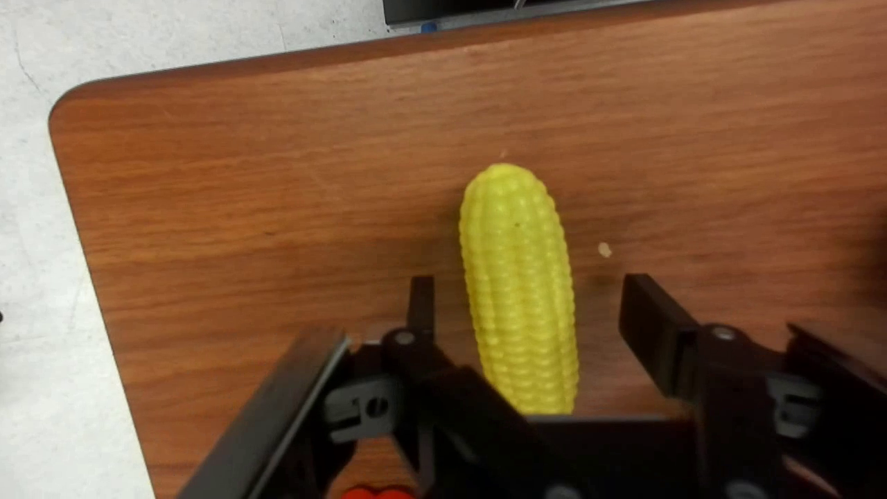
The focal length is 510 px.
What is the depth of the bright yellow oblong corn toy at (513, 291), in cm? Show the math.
Real size ~ 3.6 cm
Endpoints: (468, 299), (572, 283)
Size in the image = sqrt((572 - 468)**2 + (299 - 283)**2) = 105 px
Distance from the camera = focal length * real size / size in the image = 510 * 3.6 / 105 = 17.5 cm
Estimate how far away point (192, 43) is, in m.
0.891
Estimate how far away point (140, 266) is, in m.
0.196
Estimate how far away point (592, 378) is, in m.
0.199
